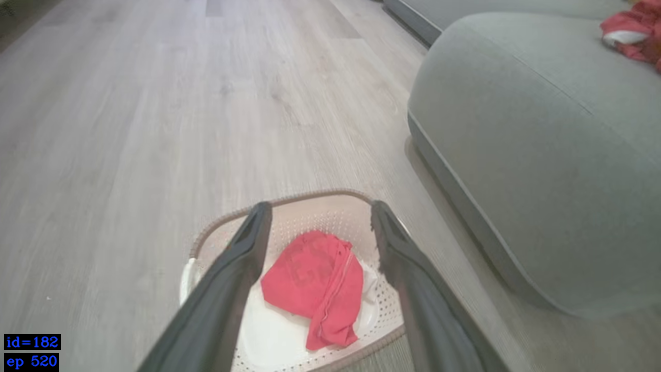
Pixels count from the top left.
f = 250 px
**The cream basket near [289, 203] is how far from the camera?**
409 millimetres

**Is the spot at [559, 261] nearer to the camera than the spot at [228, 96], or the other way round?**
The spot at [559, 261]

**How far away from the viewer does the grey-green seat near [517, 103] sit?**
375 millimetres

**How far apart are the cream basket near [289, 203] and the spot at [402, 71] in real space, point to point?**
884 millimetres

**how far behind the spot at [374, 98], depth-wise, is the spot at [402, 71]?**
153 millimetres

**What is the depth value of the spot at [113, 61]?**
901 millimetres

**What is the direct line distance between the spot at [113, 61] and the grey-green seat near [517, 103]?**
1239 millimetres

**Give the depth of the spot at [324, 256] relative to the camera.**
438 millimetres

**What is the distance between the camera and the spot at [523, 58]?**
383 millimetres

